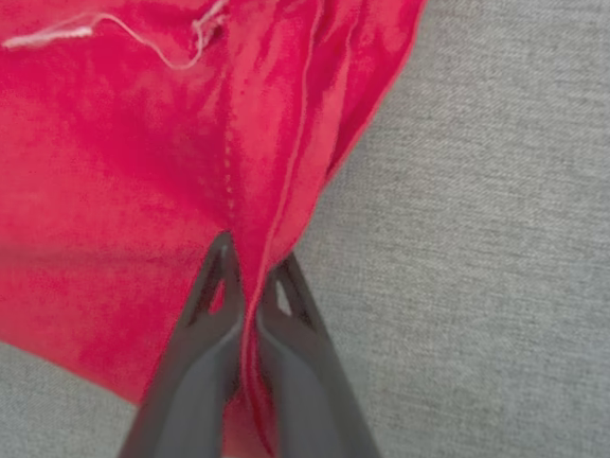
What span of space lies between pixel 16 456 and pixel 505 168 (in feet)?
0.605

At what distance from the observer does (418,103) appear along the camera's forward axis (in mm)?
151

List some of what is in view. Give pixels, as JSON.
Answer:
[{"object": "loose white thread", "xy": [69, 34]}]

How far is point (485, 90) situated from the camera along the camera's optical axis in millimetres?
150

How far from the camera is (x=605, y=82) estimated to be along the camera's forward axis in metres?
0.148

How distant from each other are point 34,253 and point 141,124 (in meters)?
0.055

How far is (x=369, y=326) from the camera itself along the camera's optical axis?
155mm

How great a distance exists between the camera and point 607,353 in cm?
15.1

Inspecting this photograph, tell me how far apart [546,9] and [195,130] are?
102 mm

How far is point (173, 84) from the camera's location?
0.454 feet

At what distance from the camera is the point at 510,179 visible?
0.150 meters

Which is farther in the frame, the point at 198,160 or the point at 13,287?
the point at 13,287

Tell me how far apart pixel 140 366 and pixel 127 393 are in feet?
0.039

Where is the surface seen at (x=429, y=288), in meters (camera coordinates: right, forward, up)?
(0.034, 0.153, -0.017)

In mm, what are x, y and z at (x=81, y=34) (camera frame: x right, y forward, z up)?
(-68, 147, 59)

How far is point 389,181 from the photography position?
0.152 metres
